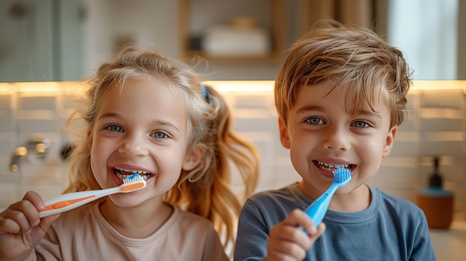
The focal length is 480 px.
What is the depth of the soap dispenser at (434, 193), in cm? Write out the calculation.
Edges: (434, 156), (447, 228)
True span ≈ 15.8 cm
Span in pixels = sqrt((447 - 434)^2 + (228 - 156)^2) = 73 px
Distance from the camera = focal length * true span / span in pixels = 480 * 15.8 / 73 = 103.9 cm
